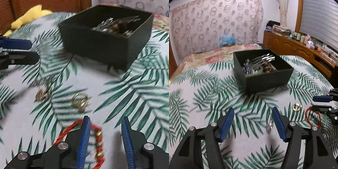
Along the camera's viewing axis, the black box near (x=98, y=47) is 189 mm out.
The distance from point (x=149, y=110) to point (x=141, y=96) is 23 mm.
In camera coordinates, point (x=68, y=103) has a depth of 167 mm.
